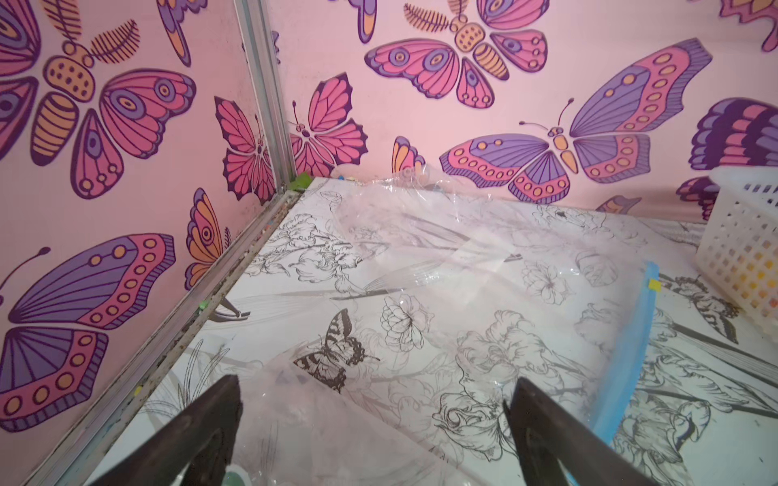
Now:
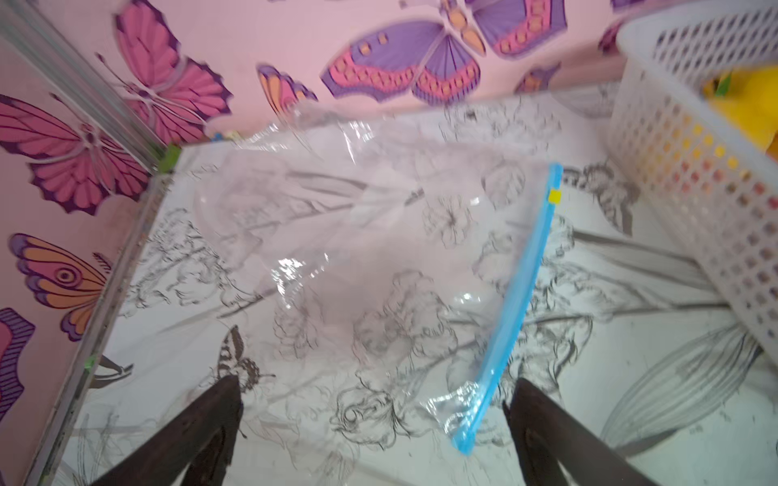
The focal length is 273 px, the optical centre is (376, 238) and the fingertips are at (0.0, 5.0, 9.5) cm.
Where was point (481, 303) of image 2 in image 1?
[585, 358]
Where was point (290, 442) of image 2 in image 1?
[391, 423]
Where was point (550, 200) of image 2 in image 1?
[651, 287]
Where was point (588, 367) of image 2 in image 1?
[713, 449]
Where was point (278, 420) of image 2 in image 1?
[380, 400]
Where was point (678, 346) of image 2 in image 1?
out of view
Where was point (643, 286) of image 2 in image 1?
[761, 391]
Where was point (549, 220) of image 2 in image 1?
[652, 303]
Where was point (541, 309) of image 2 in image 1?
[649, 380]
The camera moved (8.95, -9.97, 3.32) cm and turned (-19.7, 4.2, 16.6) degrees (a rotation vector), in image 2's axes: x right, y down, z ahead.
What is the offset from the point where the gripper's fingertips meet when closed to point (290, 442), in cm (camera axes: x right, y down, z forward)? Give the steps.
In image 1: (391, 423)
Lens distortion: small
Without the rotation = (391, 423) rotated by (19.7, -4.2, -16.6) degrees = (403, 301)
Disparity in y = 301 - 442 = -141 px
Pixels from centre = 301 - 238 = 63 px
Depth = (focal length * move down - pixels from centre * move ahead) / disparity = (273 * (-9.97) - 63 * 3.32) / (-141) = (-2721.81 - 209.16) / (-141) = -2930.97 / (-141) = 20.8 cm
Right of the camera ~ -6.5 cm
Down from the camera ~ 14.6 cm
Offset = (right, down, depth) - fingertips = (-6.5, 14.6, 20.8) - (0.0, 5.0, 9.5) = (-6.5, 9.6, 11.3) cm
Between the fingers? no
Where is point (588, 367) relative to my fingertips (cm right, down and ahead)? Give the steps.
In image 1: (713, 449)
Lens distortion: small
Without the rotation = (713, 449) rotated by (19.7, -4.2, -16.6) degrees = (657, 241)
Disparity in y = 241 - 367 = -126 px
Pixels from centre = 241 - 238 = 3 px
Depth = (focal length * move down - pixels from centre * move ahead) / disparity = (273 * (-9.97) - 3 * 3.32) / (-126) = (-2721.81 - 9.96) / (-126) = -2731.77 / (-126) = 21.7 cm
Right of the camera ~ 16.9 cm
Down from the camera ~ 9.6 cm
Offset = (right, down, depth) - fingertips = (16.9, 9.6, 21.7) - (0.0, 5.0, 9.5) = (16.9, 4.6, 12.2) cm
Between the fingers? no
